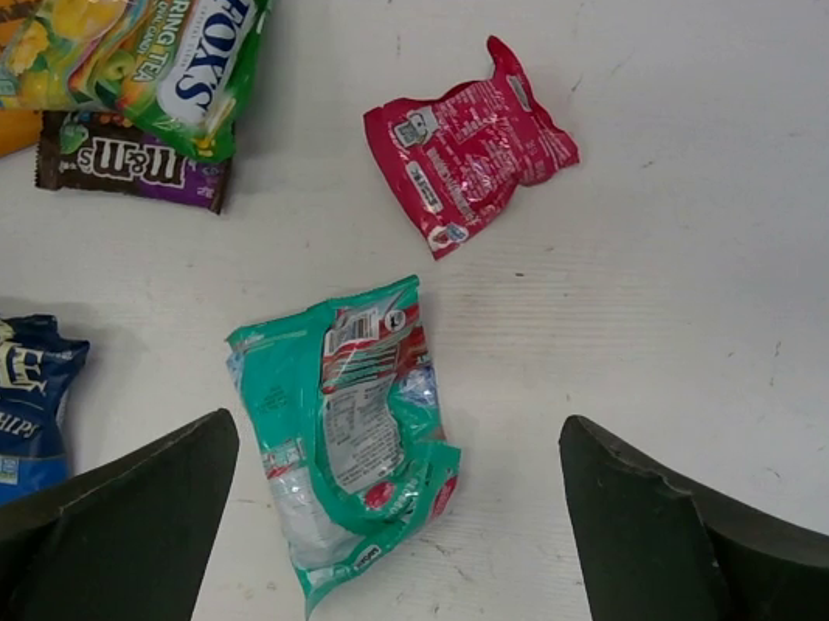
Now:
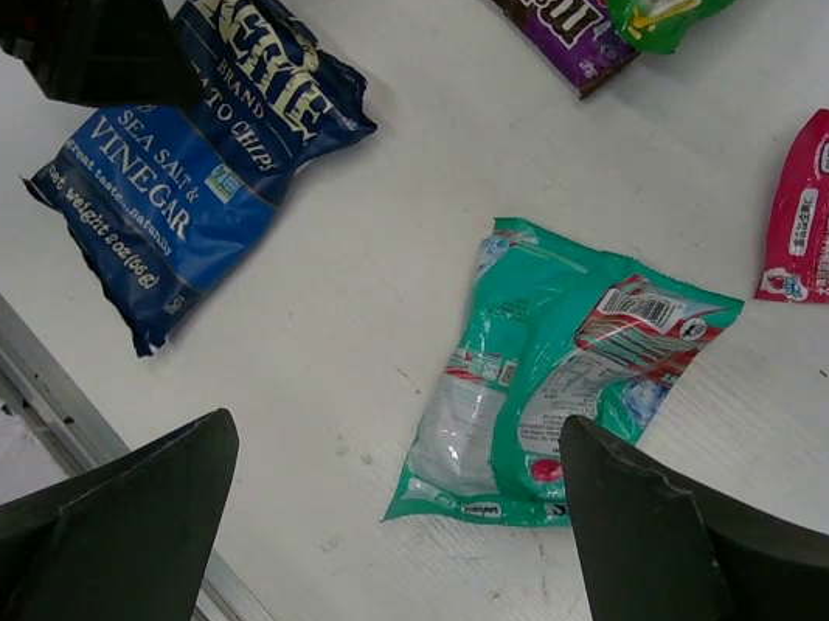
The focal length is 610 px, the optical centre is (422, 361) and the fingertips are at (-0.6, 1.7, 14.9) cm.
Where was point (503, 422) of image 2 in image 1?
[317, 487]
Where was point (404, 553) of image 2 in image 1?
out of view
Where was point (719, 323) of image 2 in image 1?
[409, 302]
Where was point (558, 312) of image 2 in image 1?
[302, 378]
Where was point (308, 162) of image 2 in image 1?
[62, 403]
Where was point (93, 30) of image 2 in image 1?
out of view
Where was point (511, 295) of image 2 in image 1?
[266, 390]
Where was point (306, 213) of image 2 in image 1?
[90, 440]
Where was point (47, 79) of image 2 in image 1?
out of view
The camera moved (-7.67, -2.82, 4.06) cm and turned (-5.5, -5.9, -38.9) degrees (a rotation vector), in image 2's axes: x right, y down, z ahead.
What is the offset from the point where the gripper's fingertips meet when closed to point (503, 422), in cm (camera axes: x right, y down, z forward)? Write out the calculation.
Same point in image 1: (317, 487)
Lens distortion: small
Corrected for the turn = (317, 487) rotated by (5.5, 5.9, 38.9) degrees = (342, 359)
Shift in x = 342 - 503 = -161 px
Pixels from centre = 342 - 422 = -80 px
Depth = (focal length · move right - pixels from centre · move ahead) / shift = (610 · (-7.67) - (-80) · 4.06) / (-161) = (-4678.7 - (-324.8)) / (-161) = -4353.9 / (-161) = 27.0 cm
Right of the camera = (x - centre x) · depth / focal length = (503 - 422) · 27.0 / 610 = 3.6 cm
Down from the camera = (y - centre y) · depth / focal length = (422 - 361) · 27.0 / 610 = 2.7 cm
Offset = (right, down, depth) - fingertips = (3.6, 2.7, 27.0) - (-0.6, 1.7, 14.9) = (4.2, 1.0, 12.1) cm
Between the fingers? no
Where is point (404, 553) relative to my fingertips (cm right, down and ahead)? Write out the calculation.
Same point in image 1: out of view, so can't triangulate
Estimated depth ≈ 33.4 cm
Right of the camera = (x - centre x) · depth / focal length = (404 - 422) · 33.4 / 610 = -1.0 cm
Down from the camera = (y - centre y) · depth / focal length = (553 - 361) · 33.4 / 610 = 10.5 cm
Offset = (right, down, depth) - fingertips = (-1.0, 10.5, 33.4) - (-0.6, 1.7, 14.9) = (-0.4, 8.8, 18.5) cm
Between the fingers? no
